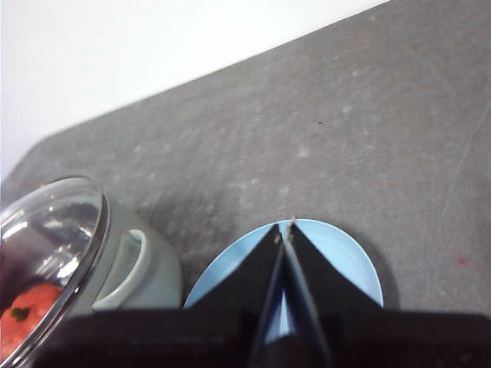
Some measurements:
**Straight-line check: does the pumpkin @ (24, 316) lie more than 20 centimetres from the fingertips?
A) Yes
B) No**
A) Yes

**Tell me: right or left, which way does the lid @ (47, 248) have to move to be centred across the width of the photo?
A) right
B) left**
A) right

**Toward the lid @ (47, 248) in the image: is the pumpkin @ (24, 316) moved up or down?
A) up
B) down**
A) up

